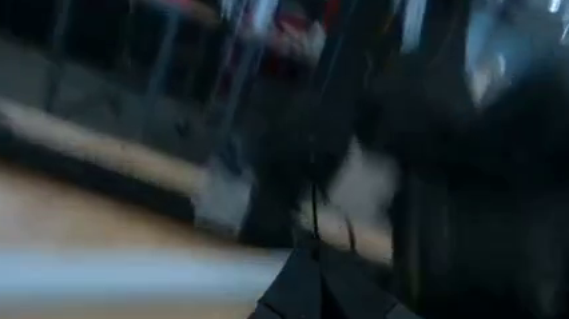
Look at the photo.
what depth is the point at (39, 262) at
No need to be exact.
0.32 m

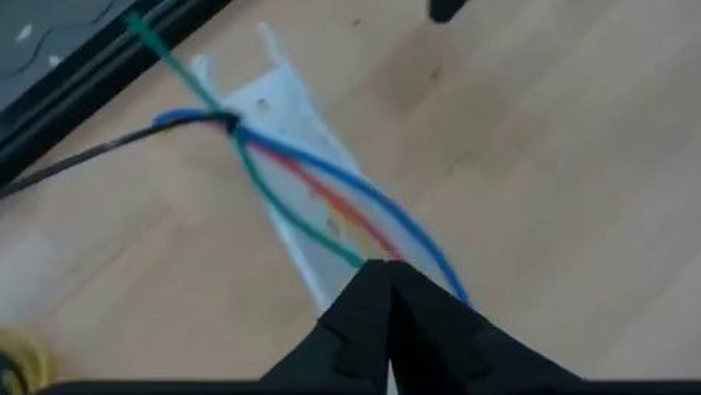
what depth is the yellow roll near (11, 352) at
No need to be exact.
0.27 m

